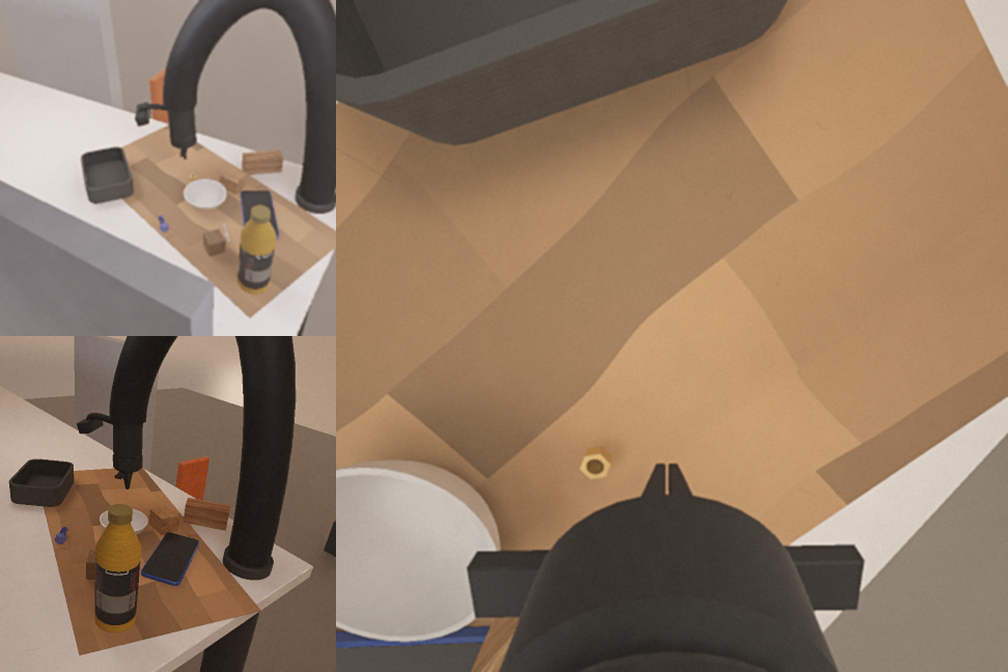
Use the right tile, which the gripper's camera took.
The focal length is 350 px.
Operator: Along the gripper's pointing direction, how far is the fingertip plane from the nut located at x=593, y=468?
1: 5cm
2: 3cm
Robot: 2: 3cm
Operator: Where along the depth axis is the bowl located at x=406, y=549, counting from the camera?
1: 29cm
2: 11cm
3: 18cm
4: 7cm
Robot: 3: 18cm
Operator: which way to nudge the arm for the nut located at x=593, y=468, left or right
1: left
2: right
Robot: 1: left
Operator: To aim at the bowl located at x=406, y=549, where should the TCP go, across and up or down?
1: left 13cm, up 6cm
2: right 13cm, down 6cm
3: left 13cm, down 6cm
4: right 13cm, up 6cm
Robot: 3: left 13cm, down 6cm
